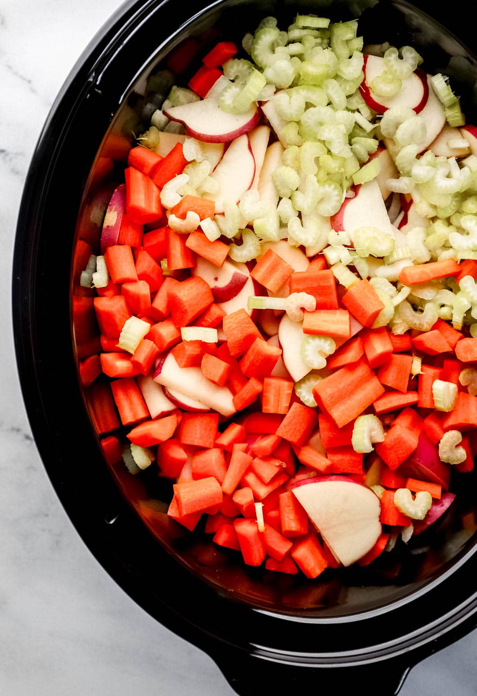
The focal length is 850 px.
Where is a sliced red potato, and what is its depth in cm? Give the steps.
Pixel: (341, 514)
Edge pixels: (311, 478), (370, 549)
Apparent size = √((370 − 311)² + (549 − 478)²) = 92 px
Actual size ≈ 4.1 cm
Distance from the camera = focal length × actual size ÷ apparent size = 850 × 4.1 ÷ 92 = 37.9 cm
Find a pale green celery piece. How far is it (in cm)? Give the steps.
Pixel: (417, 317)
Edge pixels: (395, 312), (437, 319)
Apparent size = √((437 − 395)² + (319 − 312)²) = 43 px
Actual size ≈ 1.9 cm
Distance from the camera = focal length × actual size ÷ apparent size = 850 × 1.9 ÷ 43 = 37.6 cm
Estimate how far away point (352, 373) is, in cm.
37.6
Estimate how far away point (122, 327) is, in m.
0.375
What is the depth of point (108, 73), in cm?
33.9
